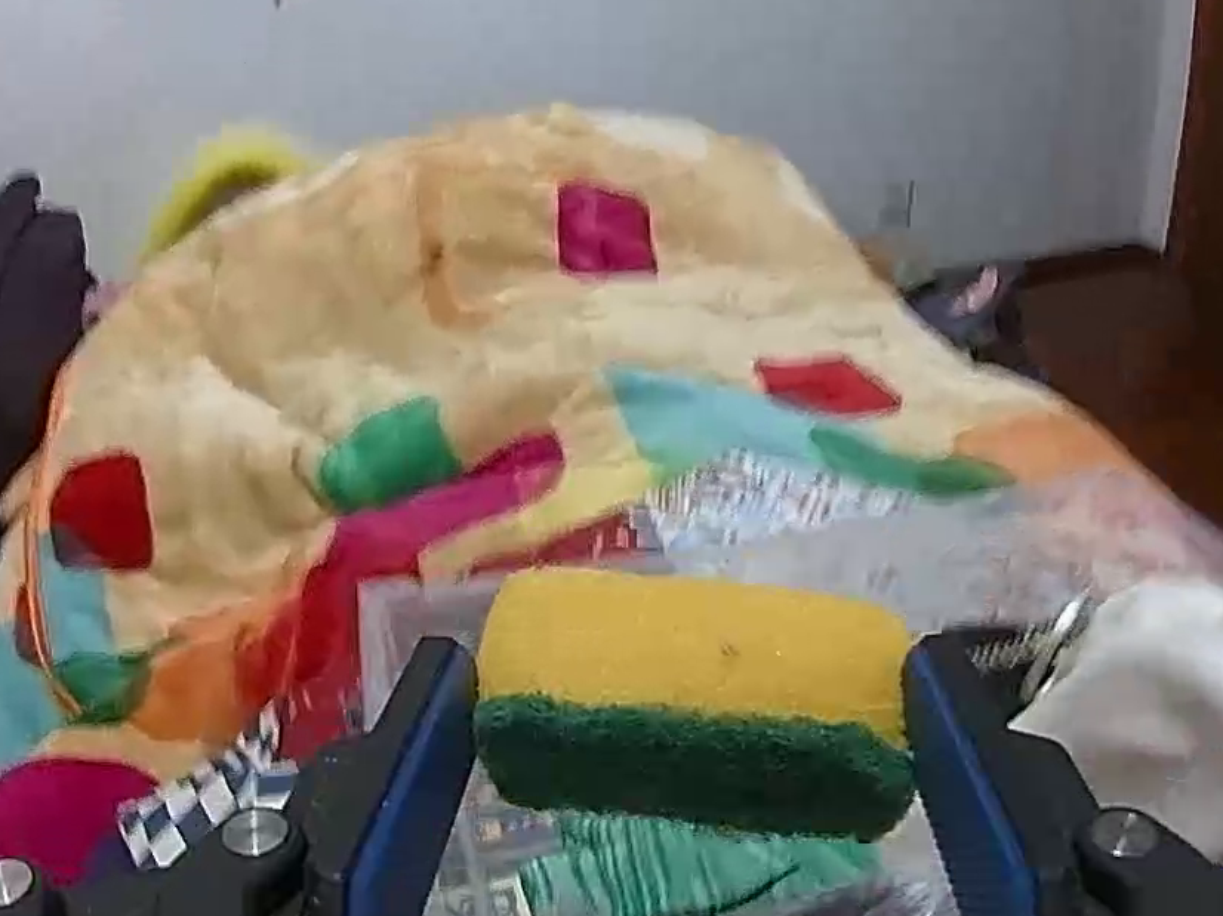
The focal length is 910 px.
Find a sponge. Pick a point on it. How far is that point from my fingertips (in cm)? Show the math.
Where the fingertips would meet: pixel (694, 663), depth ≈ 13.1 cm
Sponge: pixel (712, 702), depth ≈ 11.6 cm
Ahead = object depth - fingertip depth = 11.6 - 13.1 = -1.5 cm
Right of the fingertips ≈ 0.2 cm
Down from the fingertips ≈ 0.2 cm
Total distance = √(ahead² + right² + down²) = √((-1.5)² + 0.2² + 0.2²) = 1.5 cm
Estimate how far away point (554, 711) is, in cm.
11.6
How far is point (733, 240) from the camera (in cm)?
80.4
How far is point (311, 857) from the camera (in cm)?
7.4
